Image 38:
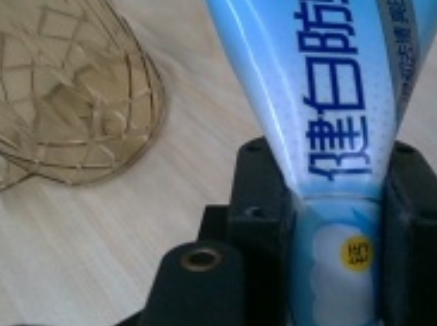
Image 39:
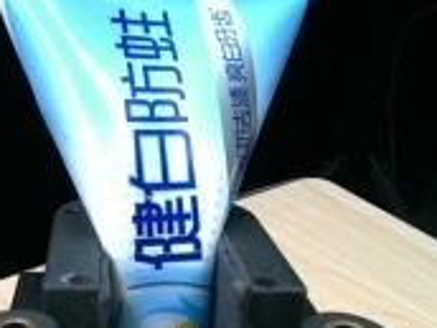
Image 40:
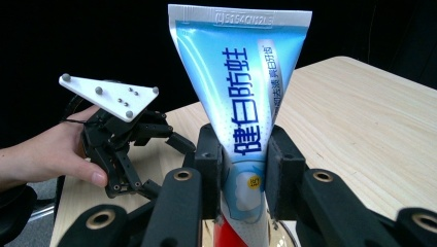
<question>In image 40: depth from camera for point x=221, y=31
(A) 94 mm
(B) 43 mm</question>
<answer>(A) 94 mm</answer>
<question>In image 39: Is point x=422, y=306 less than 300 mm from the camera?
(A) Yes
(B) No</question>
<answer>(B) No</answer>
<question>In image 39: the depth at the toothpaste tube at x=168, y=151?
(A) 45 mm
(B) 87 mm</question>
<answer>(B) 87 mm</answer>
